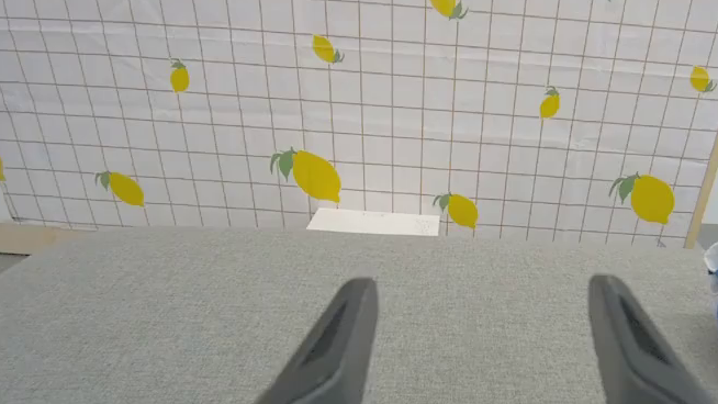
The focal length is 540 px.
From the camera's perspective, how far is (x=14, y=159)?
1070 millimetres

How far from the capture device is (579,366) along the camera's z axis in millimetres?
274

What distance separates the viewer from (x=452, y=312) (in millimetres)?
331

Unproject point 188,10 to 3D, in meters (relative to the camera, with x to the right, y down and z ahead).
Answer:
(-0.251, -0.288, 0.896)

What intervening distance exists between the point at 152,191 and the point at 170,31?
29.2cm

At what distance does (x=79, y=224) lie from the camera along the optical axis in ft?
3.599

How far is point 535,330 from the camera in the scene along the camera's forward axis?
1.008ft

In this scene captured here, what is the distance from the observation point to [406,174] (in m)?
0.942

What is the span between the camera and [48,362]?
32.0 centimetres

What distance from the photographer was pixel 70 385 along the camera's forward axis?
0.982ft

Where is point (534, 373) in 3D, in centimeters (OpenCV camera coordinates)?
(9.4, 9.3, 27.2)

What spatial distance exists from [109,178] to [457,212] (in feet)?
2.049

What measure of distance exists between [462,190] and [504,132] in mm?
126

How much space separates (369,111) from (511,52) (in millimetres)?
246

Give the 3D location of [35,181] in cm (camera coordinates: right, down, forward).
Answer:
(-57.7, -3.3, 108.5)

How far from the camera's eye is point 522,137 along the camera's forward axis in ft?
2.875

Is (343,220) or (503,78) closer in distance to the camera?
(503,78)

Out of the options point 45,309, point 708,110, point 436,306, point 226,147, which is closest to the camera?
point 436,306

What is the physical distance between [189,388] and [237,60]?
0.709 m

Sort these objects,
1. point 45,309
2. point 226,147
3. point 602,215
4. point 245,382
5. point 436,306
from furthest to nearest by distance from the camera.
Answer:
point 226,147 → point 602,215 → point 45,309 → point 436,306 → point 245,382

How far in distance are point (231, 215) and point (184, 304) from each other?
27.33 inches

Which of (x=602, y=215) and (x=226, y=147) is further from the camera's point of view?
(x=226, y=147)

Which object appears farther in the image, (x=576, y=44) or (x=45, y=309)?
(x=576, y=44)
